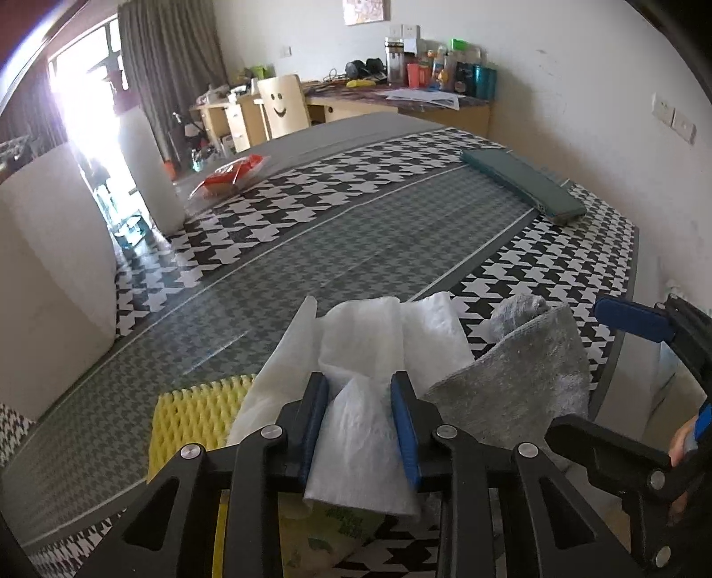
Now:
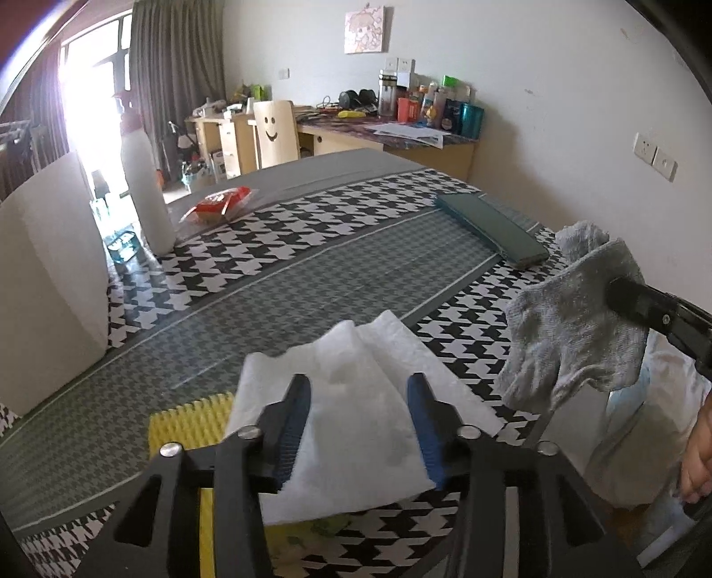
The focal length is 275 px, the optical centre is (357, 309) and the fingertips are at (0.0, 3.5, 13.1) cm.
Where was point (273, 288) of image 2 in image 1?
[294, 253]
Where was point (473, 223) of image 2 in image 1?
[505, 177]
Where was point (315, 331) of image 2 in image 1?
[344, 296]
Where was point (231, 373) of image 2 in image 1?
[249, 351]
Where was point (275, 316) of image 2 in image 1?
[298, 282]
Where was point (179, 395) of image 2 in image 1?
[191, 381]
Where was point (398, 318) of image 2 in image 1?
[440, 277]
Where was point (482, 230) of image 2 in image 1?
[515, 184]
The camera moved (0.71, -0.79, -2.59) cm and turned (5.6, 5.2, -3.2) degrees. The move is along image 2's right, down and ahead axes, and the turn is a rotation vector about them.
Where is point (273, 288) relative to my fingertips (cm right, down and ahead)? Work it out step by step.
Match in image 1: (294, 253)
Lens distortion: too large to triangulate
Depth by eye ~ 21.8 cm
Right of the camera ~ -6.9 cm
Down from the camera ~ -1.7 cm
From the fingertips = (right, down, depth) - fingertips = (-6.9, -1.7, 21.8) - (0.0, 3.5, 13.1) = (-6.9, -5.2, 8.7) cm
Between the fingers? no
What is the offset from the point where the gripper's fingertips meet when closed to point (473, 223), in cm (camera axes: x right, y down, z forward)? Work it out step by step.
Match in image 1: (505, 177)
Lens distortion: too large to triangulate
Depth by eye ~ 29.4 cm
Right of the camera ~ 13.7 cm
Down from the camera ~ -10.2 cm
From the fingertips = (right, down, depth) - fingertips = (13.7, -10.2, 29.4) - (0.0, 3.5, 13.1) = (13.7, -13.7, 16.3) cm
Between the fingers? no
